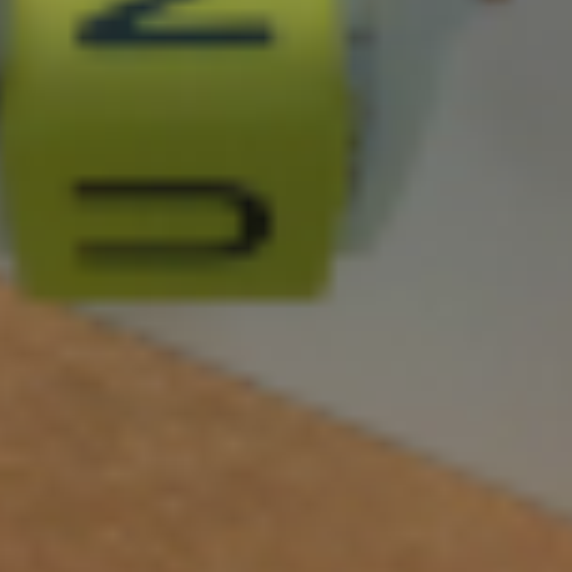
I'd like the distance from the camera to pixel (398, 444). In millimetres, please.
Roughly 446 mm
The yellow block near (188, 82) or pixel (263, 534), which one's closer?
The yellow block near (188, 82)
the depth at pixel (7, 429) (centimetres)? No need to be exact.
Roughly 43 cm
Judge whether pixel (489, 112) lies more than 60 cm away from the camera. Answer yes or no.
No
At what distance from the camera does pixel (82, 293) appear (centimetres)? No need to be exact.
Roughly 20 cm
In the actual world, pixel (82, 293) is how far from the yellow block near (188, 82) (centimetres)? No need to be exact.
Roughly 4 cm
